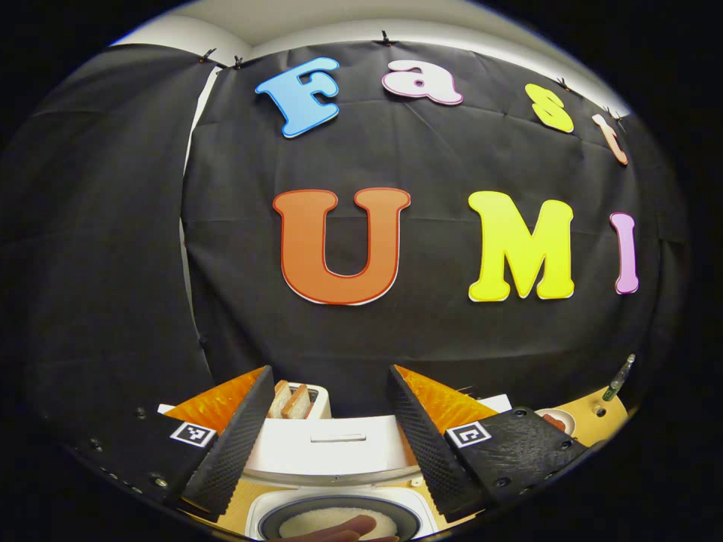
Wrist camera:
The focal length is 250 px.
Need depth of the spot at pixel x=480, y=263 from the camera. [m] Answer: ~0.493 metres
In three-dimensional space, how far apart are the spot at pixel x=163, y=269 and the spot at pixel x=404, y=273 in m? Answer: ~0.567 metres
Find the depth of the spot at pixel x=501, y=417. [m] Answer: ~0.070 metres
